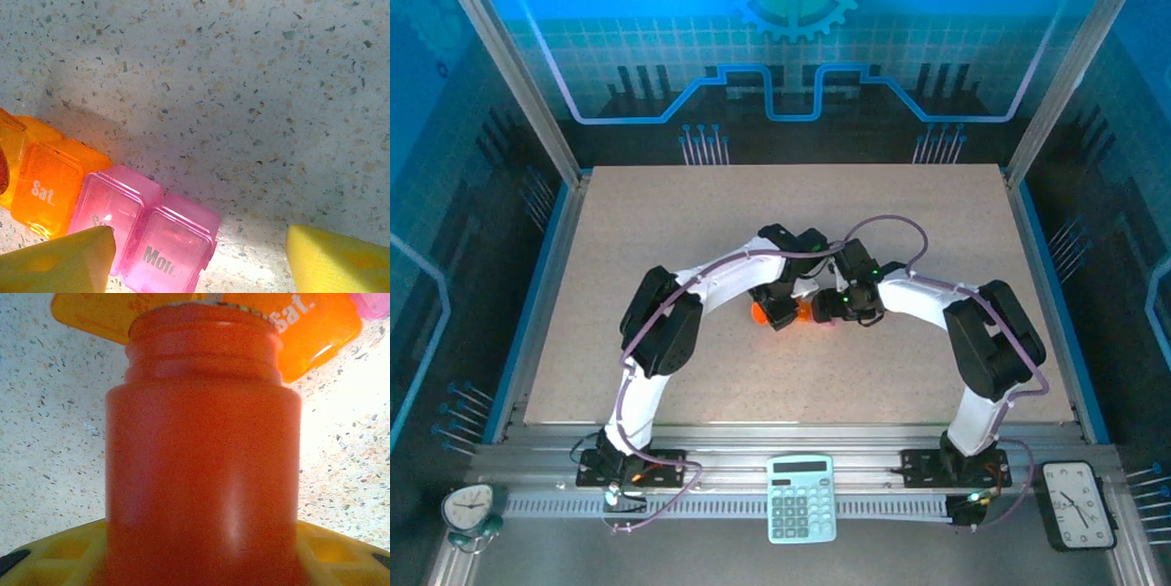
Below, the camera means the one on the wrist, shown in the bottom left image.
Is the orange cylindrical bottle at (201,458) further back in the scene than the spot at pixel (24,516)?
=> No.
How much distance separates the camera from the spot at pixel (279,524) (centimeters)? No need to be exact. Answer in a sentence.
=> The range from the camera to the spot at pixel (279,524) is 6 cm.
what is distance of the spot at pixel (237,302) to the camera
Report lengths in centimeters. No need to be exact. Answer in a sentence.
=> The depth of the spot at pixel (237,302) is 7 cm.
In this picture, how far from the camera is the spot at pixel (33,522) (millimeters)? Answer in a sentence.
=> From the viewpoint of this photo, the spot at pixel (33,522) is 207 mm away.
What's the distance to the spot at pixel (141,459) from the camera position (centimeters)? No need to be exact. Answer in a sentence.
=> The estimated depth of the spot at pixel (141,459) from the camera is 5 cm.
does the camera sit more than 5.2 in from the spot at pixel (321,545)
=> No.
